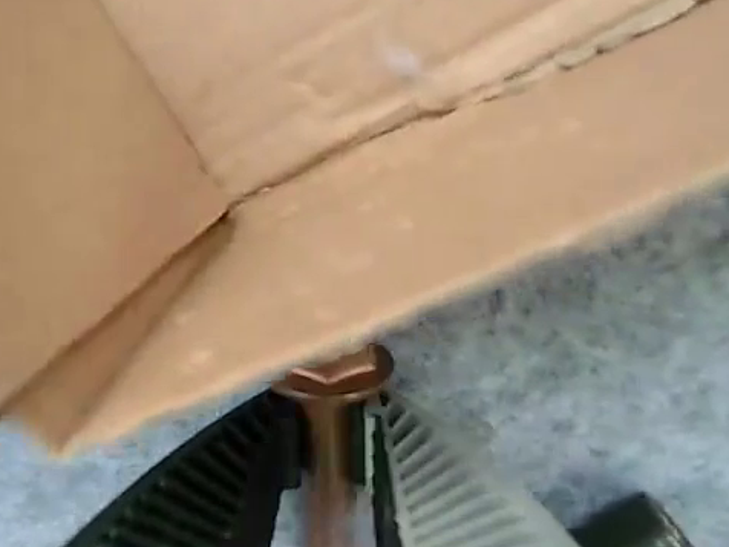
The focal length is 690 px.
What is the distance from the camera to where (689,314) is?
0.110 m

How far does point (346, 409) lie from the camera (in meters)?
0.114

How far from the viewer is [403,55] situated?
0.333 feet

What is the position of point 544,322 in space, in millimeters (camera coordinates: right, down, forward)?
(29, 8, 111)

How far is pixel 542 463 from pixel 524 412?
0.034 feet

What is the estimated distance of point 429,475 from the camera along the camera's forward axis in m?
0.099

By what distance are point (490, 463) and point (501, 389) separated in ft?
0.056

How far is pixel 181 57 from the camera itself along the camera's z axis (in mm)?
102

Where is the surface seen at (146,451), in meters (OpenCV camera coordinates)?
(-0.038, 0.031, 0.119)

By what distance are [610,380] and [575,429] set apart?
10 millimetres

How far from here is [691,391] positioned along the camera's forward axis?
0.374 feet

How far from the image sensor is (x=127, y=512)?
0.090 m

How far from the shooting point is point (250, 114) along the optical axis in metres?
0.104

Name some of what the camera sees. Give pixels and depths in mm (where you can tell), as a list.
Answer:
- copper bolt [330, 541]: 120 mm
- cardboard box [469, 219]

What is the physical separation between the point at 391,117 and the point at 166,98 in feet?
0.110
